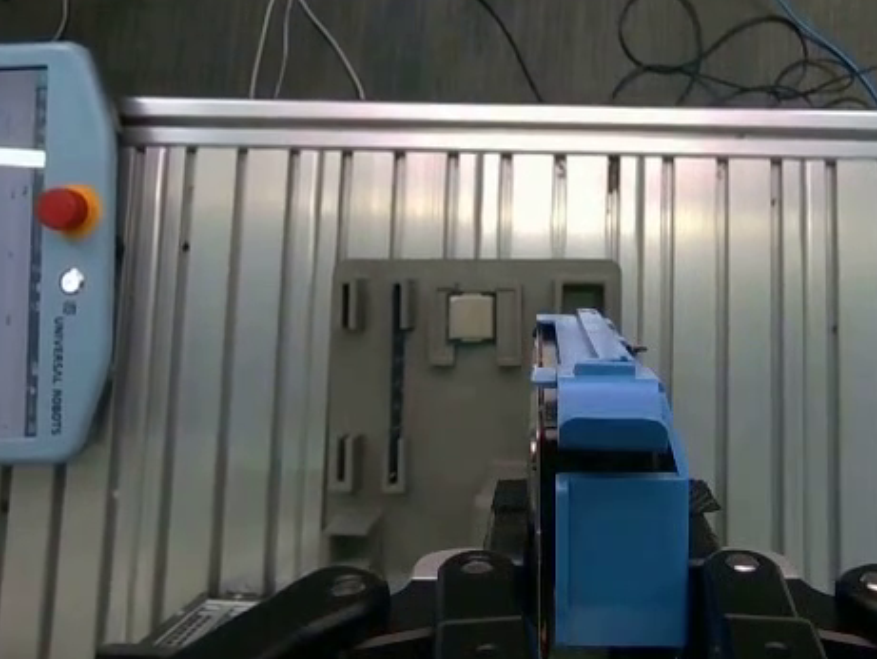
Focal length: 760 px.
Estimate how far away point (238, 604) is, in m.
0.512
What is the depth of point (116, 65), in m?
1.461
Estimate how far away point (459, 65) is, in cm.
143.4
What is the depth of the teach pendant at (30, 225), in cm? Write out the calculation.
Physical size ≈ 29.6 cm
Edge pixels: (30, 42), (30, 461)
Size in pixels = 461 − 42 = 419 px
Distance from the camera = focal length × physical size ÷ size in pixels = 760 × 29.6 ÷ 419 = 53.7 cm
